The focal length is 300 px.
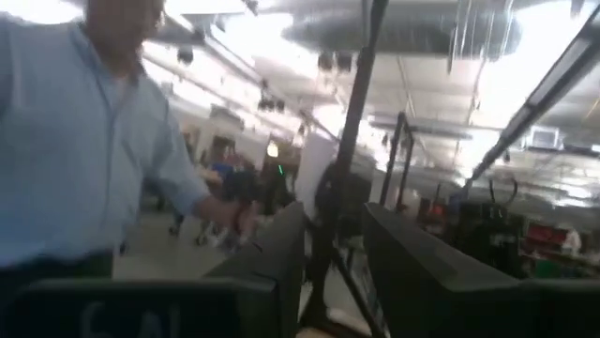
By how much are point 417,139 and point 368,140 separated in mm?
615

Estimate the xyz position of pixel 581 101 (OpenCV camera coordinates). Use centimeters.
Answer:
(287.7, -69.3, 308.4)

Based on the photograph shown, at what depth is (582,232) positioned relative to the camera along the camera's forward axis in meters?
3.49

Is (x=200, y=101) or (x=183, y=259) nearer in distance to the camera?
(x=183, y=259)

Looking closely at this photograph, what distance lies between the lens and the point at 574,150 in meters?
3.67

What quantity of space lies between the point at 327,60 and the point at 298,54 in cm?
32.4

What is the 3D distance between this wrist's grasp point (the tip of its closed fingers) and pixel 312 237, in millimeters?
719

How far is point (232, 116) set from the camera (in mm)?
4214

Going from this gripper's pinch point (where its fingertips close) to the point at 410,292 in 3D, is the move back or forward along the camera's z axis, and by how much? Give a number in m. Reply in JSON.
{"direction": "back", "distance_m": 0.043}

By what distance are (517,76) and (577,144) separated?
1788 mm

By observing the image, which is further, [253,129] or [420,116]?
[253,129]

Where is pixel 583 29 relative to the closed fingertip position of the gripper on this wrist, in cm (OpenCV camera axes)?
(186.5, -94.5, 189.4)

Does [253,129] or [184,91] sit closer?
[184,91]

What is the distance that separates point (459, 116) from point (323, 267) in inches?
140.75

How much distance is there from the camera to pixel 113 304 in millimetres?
34

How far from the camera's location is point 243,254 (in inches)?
2.66

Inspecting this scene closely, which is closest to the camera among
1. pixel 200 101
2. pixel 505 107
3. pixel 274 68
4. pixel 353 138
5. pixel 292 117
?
pixel 353 138

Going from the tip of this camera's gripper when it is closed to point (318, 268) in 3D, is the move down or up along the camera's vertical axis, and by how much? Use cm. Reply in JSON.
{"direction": "down", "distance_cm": 24.4}

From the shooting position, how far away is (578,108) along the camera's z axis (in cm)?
317.4

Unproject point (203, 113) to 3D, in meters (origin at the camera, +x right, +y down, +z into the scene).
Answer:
(-1.288, -0.755, 4.066)

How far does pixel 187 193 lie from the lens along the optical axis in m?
0.73

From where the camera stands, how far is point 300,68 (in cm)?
352.7

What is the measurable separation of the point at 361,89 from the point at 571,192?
14.576 feet

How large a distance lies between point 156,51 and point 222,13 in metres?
1.35

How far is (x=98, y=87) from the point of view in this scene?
0.55 meters

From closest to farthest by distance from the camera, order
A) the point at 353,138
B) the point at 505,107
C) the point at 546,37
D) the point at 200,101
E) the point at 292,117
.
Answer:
the point at 353,138 → the point at 546,37 → the point at 505,107 → the point at 200,101 → the point at 292,117

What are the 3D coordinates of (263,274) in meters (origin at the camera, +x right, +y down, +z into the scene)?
(-0.007, 0.021, 0.060)
